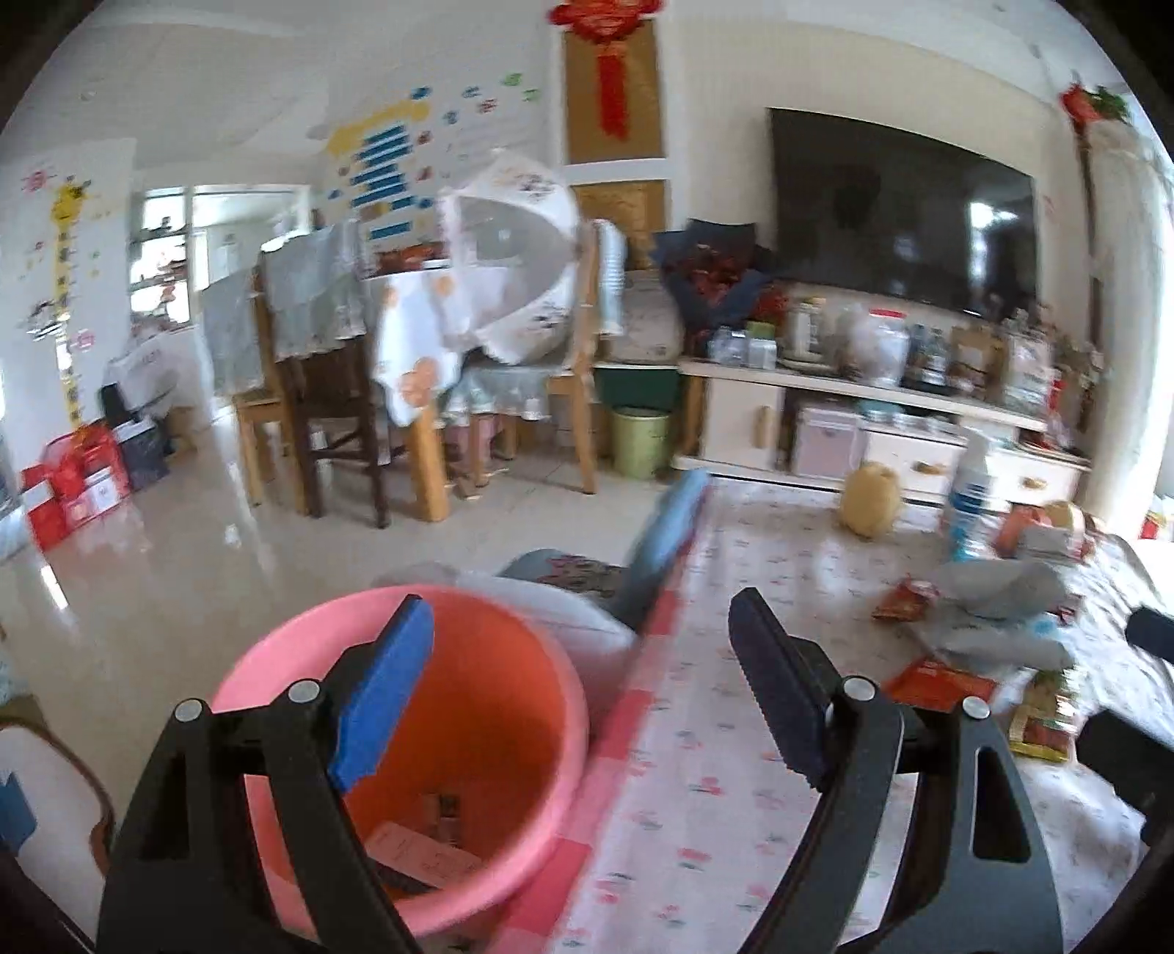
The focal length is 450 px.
Input: Could a parallel gripper set to 90mm close around the green bin near (637, 428)? Return a boolean.
Output: false
Input: The pink bin near (491, 730) or the green bin near (637, 428): which one is farther away from the camera? Reply in plain English.
Output: Farther: the green bin
Input: Please compute the straight-line distance between the green bin near (637, 428) and the pink bin near (491, 730). Reply in plain English.
Output: Best guess: 1385mm.
